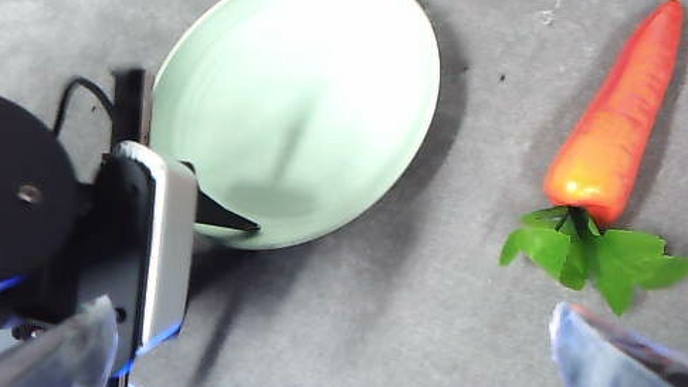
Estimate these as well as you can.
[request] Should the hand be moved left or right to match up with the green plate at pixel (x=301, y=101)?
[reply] Left.
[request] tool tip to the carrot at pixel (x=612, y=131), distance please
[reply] 22.9 cm.
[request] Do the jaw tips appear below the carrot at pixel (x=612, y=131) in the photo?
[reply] Yes.
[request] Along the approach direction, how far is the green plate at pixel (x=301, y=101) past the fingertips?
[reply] 29.8 cm.
